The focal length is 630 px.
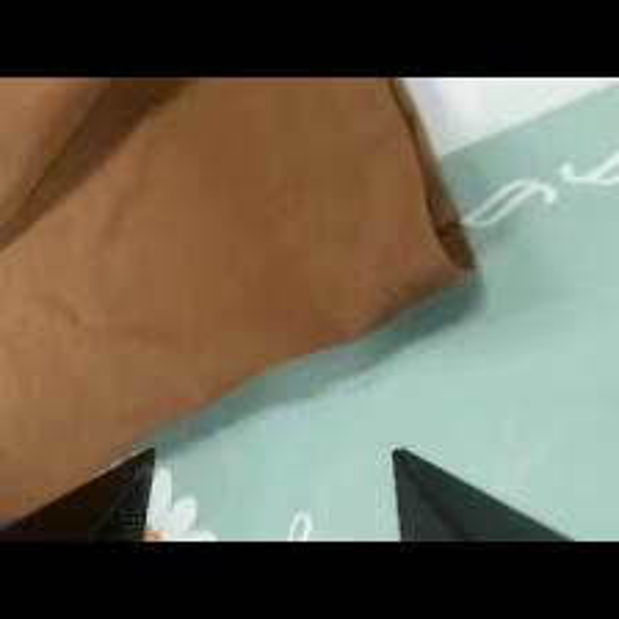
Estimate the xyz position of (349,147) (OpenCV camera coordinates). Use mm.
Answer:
(27, -67, 216)

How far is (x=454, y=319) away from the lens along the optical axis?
0.683 ft

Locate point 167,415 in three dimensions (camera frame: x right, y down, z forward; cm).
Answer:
(-4.9, 3.5, 30.8)

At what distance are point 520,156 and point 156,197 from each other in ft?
0.510

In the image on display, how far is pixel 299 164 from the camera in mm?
229

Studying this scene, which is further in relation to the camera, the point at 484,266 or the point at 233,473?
the point at 233,473

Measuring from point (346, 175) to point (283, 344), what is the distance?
0.072 metres

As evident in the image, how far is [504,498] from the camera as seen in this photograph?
0.214m

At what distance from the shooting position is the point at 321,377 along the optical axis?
0.817ft

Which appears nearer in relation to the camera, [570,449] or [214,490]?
[570,449]

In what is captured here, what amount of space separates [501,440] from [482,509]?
0.067 metres

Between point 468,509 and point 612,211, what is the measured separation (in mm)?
91

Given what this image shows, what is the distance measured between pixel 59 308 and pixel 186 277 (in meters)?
0.094

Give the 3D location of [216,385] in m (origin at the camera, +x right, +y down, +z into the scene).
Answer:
(-0.023, 0.019, 0.284)

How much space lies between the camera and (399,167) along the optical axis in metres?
0.207

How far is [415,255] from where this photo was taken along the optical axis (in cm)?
20.9

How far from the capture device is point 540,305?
0.622ft

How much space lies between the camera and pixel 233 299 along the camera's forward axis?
0.875 feet

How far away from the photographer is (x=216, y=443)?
0.977 ft

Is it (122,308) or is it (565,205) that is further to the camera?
(122,308)

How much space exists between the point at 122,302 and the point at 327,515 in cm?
14.0
